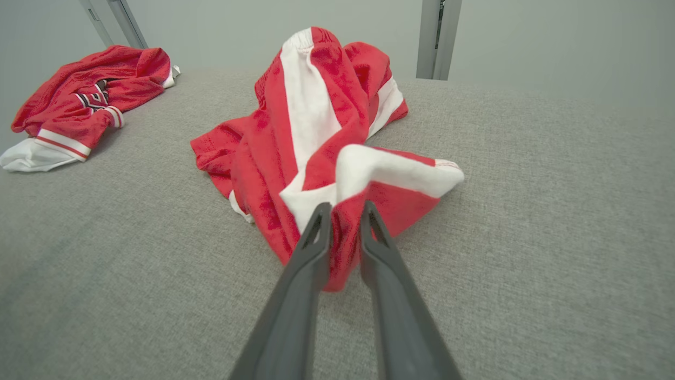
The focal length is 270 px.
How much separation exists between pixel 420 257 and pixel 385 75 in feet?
0.520

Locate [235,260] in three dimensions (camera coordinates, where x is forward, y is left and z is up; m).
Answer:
(0.167, 0.064, -0.044)

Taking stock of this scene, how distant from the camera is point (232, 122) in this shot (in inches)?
9.24

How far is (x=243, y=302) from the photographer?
149 millimetres

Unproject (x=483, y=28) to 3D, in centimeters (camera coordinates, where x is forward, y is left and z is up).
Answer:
(53.0, -29.6, 32.8)

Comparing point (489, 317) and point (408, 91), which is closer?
point (489, 317)

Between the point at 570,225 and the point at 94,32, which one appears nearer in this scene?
the point at 570,225

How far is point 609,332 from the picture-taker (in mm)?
119

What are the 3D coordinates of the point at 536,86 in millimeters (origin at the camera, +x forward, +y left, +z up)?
(554, -420, 220)

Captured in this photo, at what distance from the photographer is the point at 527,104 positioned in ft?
0.909

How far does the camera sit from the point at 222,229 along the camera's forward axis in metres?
0.185

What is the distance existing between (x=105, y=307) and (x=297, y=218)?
0.149m

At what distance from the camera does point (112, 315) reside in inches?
6.08

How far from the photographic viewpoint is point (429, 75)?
2.102ft

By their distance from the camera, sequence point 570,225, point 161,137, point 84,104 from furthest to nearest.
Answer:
point 84,104 > point 161,137 > point 570,225

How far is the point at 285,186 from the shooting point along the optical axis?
0.128 metres

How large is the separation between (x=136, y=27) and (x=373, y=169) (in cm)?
122.7

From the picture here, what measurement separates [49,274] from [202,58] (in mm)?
904

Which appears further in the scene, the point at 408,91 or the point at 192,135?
the point at 408,91

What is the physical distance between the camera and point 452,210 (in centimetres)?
17.5

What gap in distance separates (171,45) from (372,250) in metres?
1.139

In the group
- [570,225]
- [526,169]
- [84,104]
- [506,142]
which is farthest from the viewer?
[84,104]

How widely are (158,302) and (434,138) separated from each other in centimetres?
23.5
